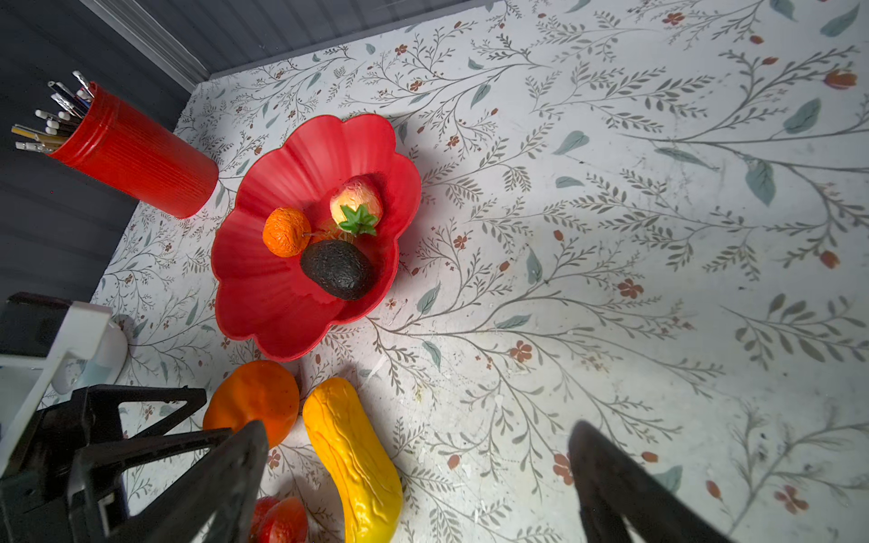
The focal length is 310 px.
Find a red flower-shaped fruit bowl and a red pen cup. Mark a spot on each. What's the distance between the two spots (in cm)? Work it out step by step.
Red flower-shaped fruit bowl: at (276, 308), depth ≈ 33.1 cm
Red pen cup: at (119, 148), depth ≈ 38.2 cm
Difference across the image ≈ 28.5 cm
Depth difference = 38.2 - 33.1 = 5.1 cm
Total distance = √(difference across the image² + depth difference²) = √(28.5² + 5.1²) = 29.0 cm
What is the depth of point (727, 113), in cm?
23.8
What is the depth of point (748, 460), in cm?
17.6
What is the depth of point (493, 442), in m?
0.227
